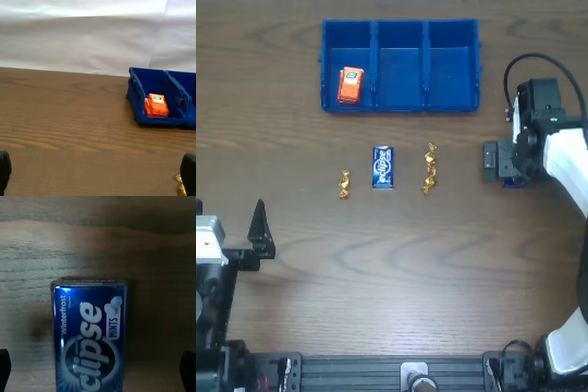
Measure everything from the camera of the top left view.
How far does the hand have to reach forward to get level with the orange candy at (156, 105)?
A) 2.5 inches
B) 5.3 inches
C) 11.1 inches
C
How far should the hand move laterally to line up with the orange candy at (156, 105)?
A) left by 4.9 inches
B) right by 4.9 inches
B
